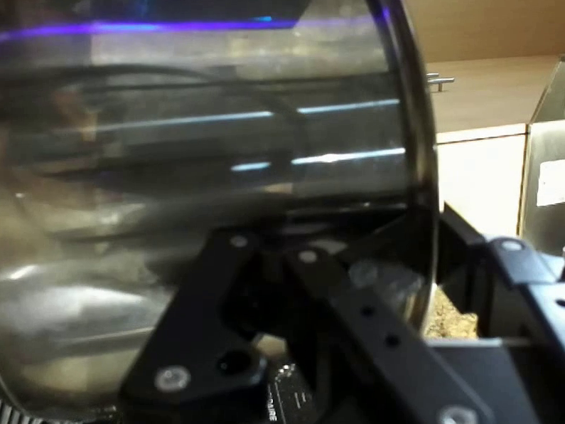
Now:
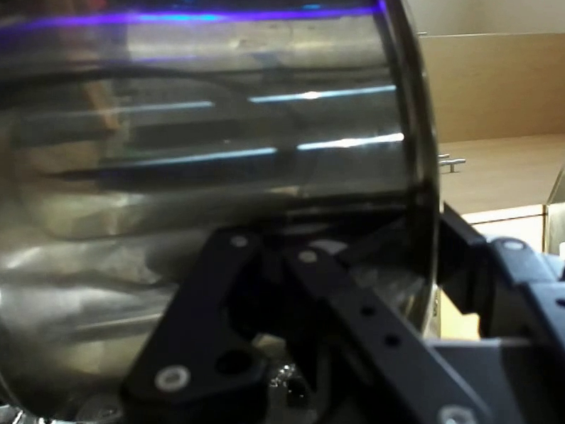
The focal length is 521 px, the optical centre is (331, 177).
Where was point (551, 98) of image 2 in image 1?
[549, 15]
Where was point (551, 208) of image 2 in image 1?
[533, 127]
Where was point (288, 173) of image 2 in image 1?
moved
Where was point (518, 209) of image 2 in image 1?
[500, 128]
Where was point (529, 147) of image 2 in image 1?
[521, 67]
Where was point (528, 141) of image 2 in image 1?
[522, 60]
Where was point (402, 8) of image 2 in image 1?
moved
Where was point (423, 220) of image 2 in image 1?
on the gripper
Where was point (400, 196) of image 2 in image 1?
moved
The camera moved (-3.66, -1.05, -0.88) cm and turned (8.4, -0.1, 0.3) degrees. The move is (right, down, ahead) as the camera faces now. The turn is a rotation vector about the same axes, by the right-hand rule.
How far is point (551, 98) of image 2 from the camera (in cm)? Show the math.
In image 1: (549, 15)
Lens distortion: small
With the camera's turn undone = (549, 15) rotated by (-8.4, 0.1, -0.3) degrees = (542, 94)
Shift in x = 542 - 551 = -9 px, too small to triangulate
Depth by eye: about 186.9 cm
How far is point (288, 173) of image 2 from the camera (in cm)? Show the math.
In image 1: it moved, so can't triangulate
Depth by eye: about 13.7 cm
